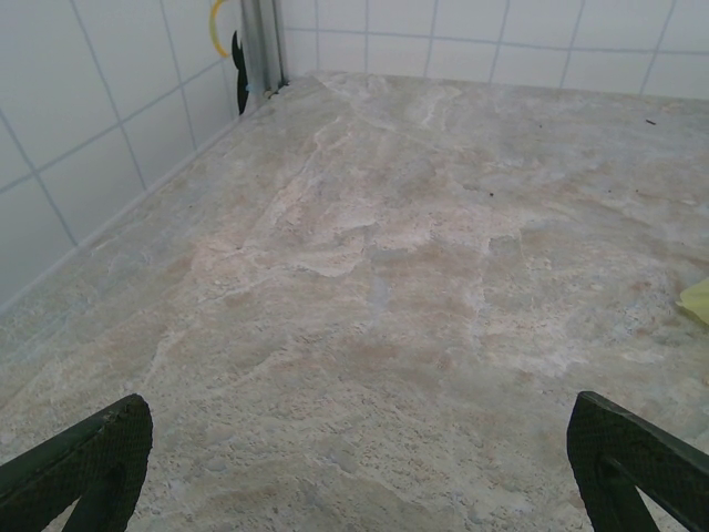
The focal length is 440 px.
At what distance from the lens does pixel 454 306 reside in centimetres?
21.6

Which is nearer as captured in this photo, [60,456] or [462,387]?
[60,456]

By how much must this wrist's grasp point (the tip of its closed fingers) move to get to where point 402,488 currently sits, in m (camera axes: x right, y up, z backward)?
(0.016, -0.043, -0.054)

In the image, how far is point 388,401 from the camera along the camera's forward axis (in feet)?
0.58

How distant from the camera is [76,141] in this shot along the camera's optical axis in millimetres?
310

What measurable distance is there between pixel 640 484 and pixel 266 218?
24.1 centimetres

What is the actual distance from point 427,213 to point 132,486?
8.89 inches

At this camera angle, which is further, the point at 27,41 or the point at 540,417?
the point at 27,41

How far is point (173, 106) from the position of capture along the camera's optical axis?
401mm

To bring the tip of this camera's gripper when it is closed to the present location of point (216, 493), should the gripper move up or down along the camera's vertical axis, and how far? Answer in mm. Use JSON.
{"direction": "down", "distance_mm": 46}

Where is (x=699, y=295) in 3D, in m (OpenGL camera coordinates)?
(0.162, -0.013, -0.201)

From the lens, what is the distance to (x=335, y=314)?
21.4cm

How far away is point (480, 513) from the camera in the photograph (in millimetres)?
143

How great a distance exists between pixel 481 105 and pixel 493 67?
94 mm

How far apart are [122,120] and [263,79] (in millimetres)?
222

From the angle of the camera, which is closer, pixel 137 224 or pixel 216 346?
pixel 216 346

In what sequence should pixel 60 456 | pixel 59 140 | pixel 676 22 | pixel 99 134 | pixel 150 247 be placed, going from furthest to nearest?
pixel 676 22 → pixel 99 134 → pixel 59 140 → pixel 150 247 → pixel 60 456

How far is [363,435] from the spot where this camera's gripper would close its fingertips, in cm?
7.6

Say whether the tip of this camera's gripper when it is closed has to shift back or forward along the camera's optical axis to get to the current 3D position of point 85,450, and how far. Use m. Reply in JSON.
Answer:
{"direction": "back", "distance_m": 0.022}

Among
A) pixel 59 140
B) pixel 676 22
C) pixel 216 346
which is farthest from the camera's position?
pixel 676 22

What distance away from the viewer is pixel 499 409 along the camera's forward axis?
172mm

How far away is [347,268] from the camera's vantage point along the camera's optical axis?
0.785 ft

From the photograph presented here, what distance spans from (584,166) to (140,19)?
0.37 meters

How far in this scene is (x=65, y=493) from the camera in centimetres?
6.9

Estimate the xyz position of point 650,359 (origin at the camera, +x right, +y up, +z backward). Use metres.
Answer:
(0.130, -0.040, -0.188)

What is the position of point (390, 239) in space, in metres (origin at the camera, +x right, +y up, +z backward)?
(0.022, 0.017, -0.258)

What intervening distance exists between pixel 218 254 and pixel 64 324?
83mm
